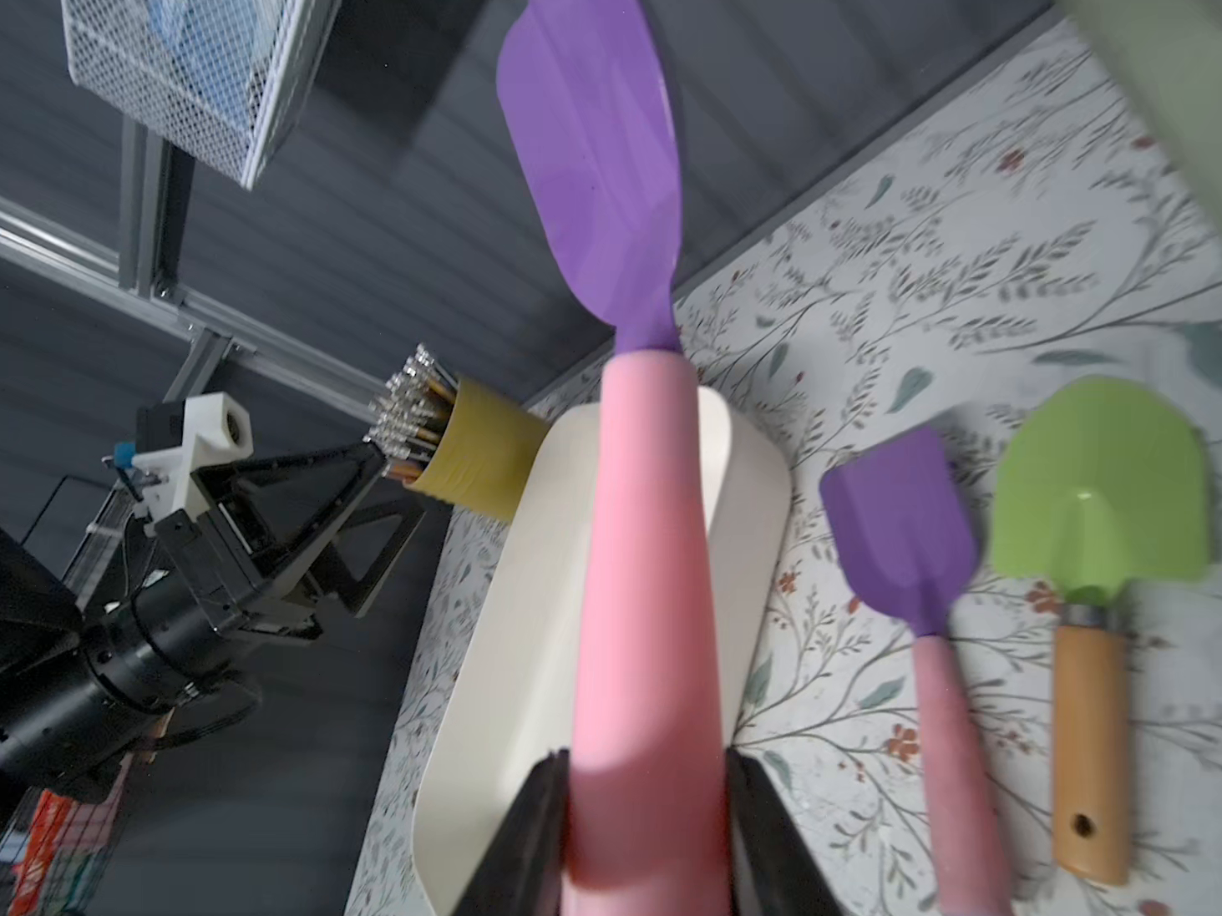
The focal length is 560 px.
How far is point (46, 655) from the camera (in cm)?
26.0
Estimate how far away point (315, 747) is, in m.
0.699
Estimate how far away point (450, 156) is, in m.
0.542
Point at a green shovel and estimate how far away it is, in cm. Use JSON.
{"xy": [1102, 517], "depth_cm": 23.0}
